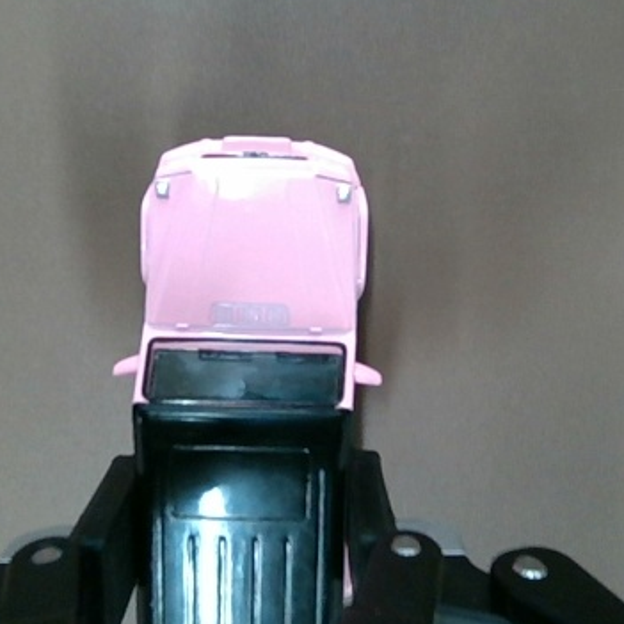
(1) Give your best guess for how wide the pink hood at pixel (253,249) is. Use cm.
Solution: 4.6 cm, roughly.
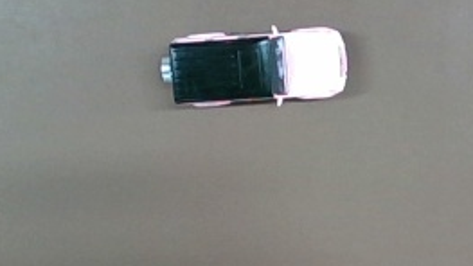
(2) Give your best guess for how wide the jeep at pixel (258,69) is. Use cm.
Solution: 4.8 cm, roughly.
